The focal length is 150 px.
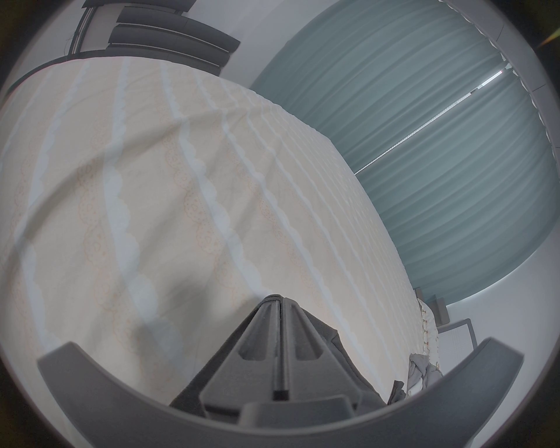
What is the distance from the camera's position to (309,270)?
0.175 metres

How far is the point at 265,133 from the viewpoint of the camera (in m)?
0.278

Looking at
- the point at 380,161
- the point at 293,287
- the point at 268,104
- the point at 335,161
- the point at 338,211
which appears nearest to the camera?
the point at 293,287

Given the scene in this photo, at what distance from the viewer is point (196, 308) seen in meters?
0.083

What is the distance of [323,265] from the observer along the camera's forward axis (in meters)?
0.199

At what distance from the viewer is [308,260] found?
18.2cm

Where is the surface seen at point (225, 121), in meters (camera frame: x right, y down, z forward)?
(-0.085, -0.162, 0.203)

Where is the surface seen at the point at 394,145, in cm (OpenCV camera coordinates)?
(92.9, -63.0, 95.4)

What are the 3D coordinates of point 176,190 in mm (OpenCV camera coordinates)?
(-85, -27, 108)

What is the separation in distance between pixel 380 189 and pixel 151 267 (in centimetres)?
144.1

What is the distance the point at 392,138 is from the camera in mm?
939

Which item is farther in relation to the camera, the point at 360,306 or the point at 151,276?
the point at 360,306

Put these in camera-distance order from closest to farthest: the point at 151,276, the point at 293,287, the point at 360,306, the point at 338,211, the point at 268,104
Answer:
the point at 151,276 < the point at 293,287 < the point at 360,306 < the point at 338,211 < the point at 268,104

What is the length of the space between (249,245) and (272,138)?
9.69 inches

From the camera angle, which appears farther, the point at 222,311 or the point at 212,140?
the point at 212,140

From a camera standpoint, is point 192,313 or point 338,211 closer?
point 192,313

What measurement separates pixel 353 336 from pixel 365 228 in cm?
35.5

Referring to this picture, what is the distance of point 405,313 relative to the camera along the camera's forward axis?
443 mm

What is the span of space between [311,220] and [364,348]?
226 mm

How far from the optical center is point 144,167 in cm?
9.4

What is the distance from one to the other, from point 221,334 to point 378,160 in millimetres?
1441

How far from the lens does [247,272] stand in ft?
0.398

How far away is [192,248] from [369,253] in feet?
1.380
